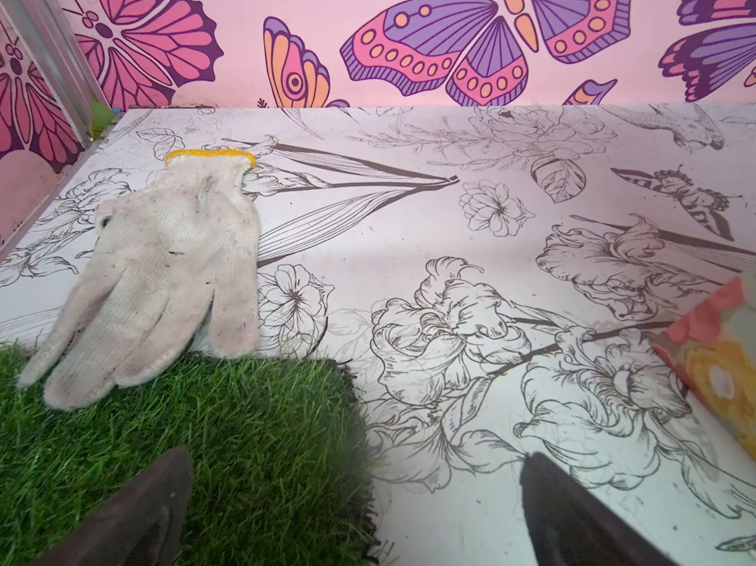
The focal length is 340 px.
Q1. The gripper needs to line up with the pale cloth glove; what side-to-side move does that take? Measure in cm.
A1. The lateral shift required before the jaws line up with the pale cloth glove is 12.3 cm left.

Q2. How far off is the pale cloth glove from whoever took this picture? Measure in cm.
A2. Measured from the camera, the pale cloth glove is 23.3 cm away.

